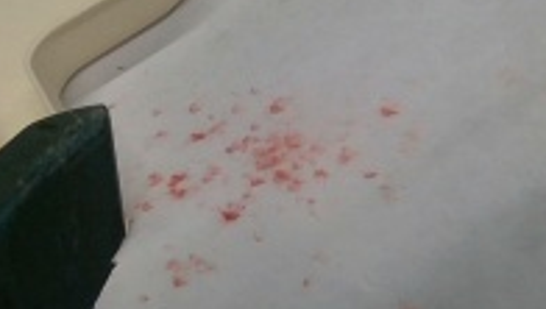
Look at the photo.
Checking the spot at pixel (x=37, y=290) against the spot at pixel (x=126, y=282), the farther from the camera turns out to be the spot at pixel (x=126, y=282).
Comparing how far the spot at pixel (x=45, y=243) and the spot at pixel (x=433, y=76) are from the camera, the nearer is the spot at pixel (x=45, y=243).
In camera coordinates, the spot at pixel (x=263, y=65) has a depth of 0.187 meters.
